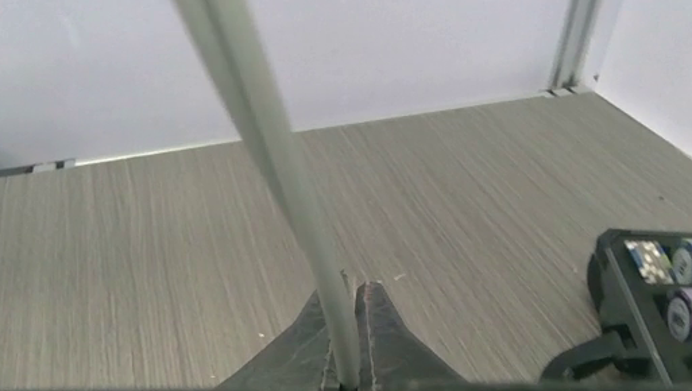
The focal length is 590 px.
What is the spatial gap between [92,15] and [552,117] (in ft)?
1.680

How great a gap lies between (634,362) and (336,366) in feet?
1.019

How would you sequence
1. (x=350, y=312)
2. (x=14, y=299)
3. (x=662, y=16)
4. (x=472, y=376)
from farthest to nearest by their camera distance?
1. (x=662, y=16)
2. (x=14, y=299)
3. (x=472, y=376)
4. (x=350, y=312)

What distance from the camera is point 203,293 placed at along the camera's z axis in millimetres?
444

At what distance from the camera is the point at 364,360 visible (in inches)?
3.58

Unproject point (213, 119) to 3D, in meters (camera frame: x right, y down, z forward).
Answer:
(-0.155, -0.089, 0.698)

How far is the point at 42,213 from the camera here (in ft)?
1.708

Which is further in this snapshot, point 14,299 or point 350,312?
point 14,299

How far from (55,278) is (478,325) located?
1.066ft

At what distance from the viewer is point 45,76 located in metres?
0.612

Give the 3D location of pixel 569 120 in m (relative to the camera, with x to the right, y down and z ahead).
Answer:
(0.264, -0.088, 0.683)

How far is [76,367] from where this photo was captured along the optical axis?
0.386m

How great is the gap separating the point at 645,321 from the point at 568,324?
0.072 meters

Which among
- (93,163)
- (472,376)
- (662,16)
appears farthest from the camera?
(662,16)

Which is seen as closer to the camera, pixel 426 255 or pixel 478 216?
pixel 426 255

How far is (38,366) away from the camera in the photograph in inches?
15.17

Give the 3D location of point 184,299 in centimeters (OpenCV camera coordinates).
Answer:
(-12.1, 7.9, 43.6)

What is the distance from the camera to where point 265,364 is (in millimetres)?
89

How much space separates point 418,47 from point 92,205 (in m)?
0.423

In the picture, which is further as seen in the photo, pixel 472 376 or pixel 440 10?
pixel 440 10

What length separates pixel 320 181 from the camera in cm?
56.9

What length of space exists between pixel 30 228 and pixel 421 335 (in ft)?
1.130

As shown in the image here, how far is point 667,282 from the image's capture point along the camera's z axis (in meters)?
0.386
